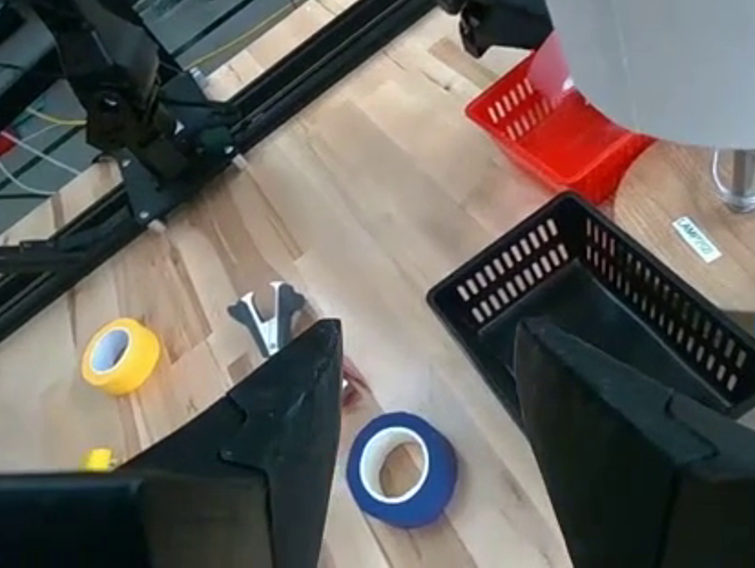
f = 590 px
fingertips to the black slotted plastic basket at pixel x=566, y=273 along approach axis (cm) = 25.3
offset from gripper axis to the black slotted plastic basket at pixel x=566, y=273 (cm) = 10.8 to the right; 9.7 down
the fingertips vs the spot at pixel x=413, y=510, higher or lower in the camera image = higher
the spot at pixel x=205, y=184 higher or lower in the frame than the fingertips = higher
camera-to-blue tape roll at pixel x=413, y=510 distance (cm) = 32.3
